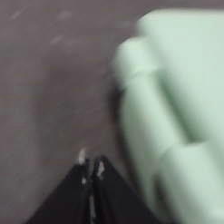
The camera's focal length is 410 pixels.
camera to pixel [152, 3] distance pls
(in inches)
Answer:
Around 23.3 inches
Tell me the distance from the camera to pixel [41, 36]. (in inches)
Answer:
Around 18.7 inches
Say the depth of pixel [104, 166]. (in inches)
Answer:
Around 4.5 inches
Work out how far pixel [41, 36] is from pixel [106, 214]. (in inches)
Answer:
Around 15.9 inches
how far pixel [119, 55] from pixel [34, 118]
(in inches)
Answer:
Around 3.7 inches
Can you see whether pixel [34, 118] or pixel [106, 214] is farther from the camera?
Answer:
Pixel [34, 118]
